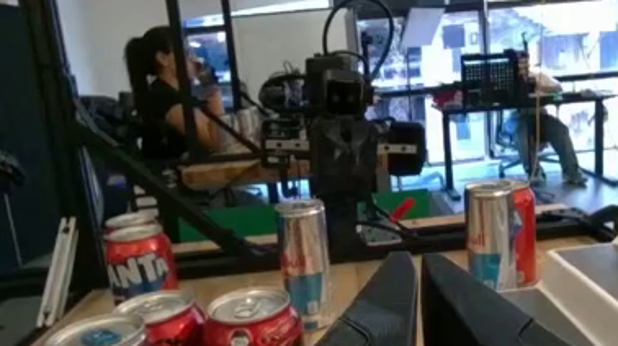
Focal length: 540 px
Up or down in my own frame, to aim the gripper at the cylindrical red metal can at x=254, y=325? Down.
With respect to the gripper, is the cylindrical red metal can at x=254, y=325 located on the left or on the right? Left!
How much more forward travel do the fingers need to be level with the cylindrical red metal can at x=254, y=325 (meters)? Approx. 0.182 m.
